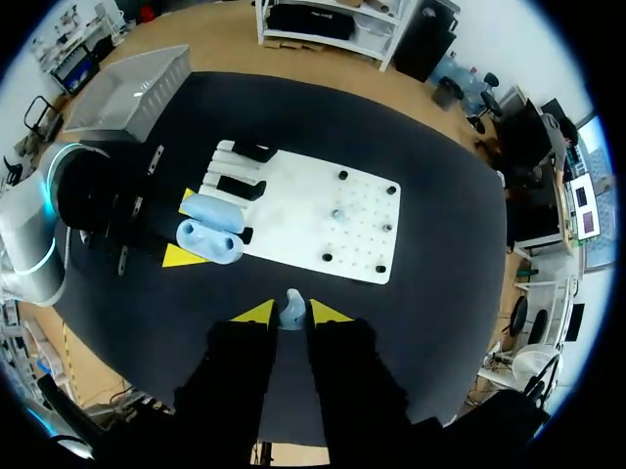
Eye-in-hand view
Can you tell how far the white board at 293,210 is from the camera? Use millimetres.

281

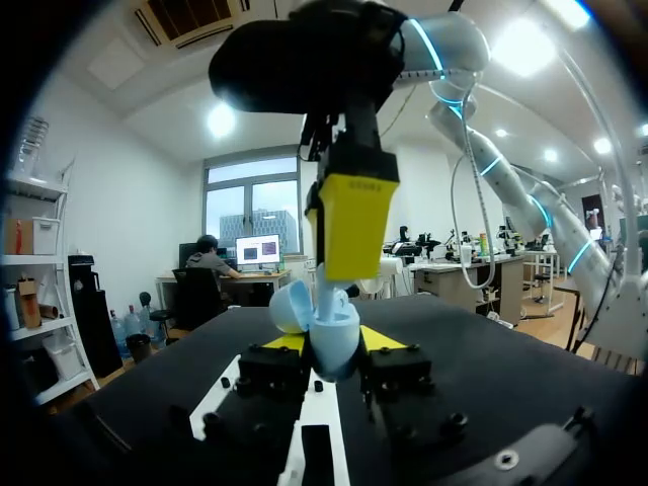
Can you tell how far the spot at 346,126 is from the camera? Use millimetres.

72

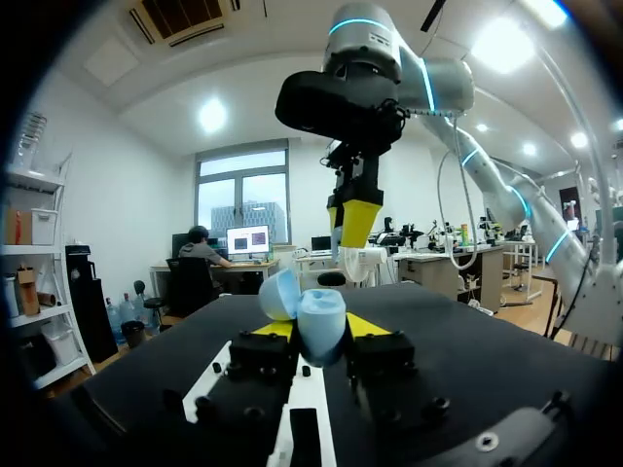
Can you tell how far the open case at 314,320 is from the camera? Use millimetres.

93

